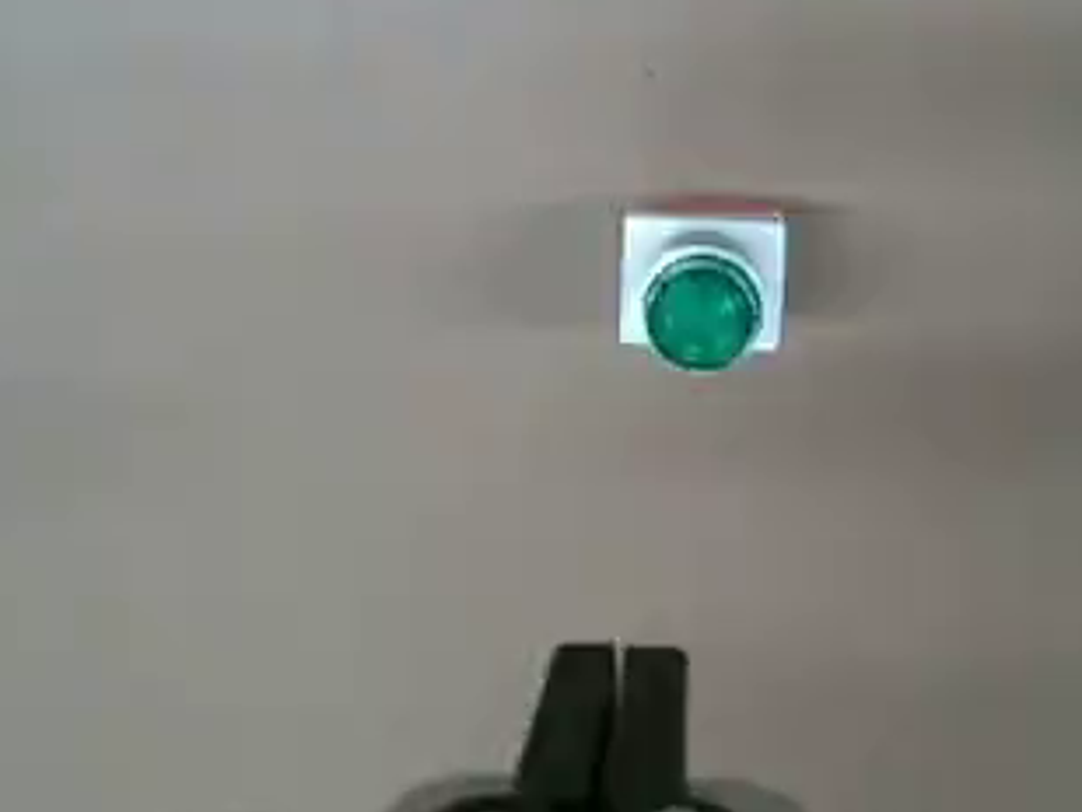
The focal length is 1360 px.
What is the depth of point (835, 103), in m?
0.345
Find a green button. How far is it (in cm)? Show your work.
Position in the image: (702, 302)
Endpoints: (702, 253), (702, 369)
Size in pixels = 369 - 253 = 116 px
Real size ≈ 2.5 cm
Distance = focal length × real size / size in pixels = 1360 × 2.5 / 116 = 29.3 cm
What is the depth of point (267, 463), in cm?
36.6
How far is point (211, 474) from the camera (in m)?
0.367
